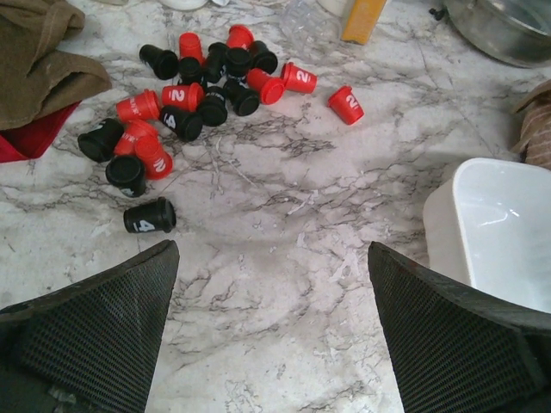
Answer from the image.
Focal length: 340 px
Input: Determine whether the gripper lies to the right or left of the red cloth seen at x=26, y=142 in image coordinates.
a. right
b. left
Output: a.
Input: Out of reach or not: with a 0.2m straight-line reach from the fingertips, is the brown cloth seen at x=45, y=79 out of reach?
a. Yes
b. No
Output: a.
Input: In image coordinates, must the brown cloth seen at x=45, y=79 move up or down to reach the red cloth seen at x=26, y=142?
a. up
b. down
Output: b.
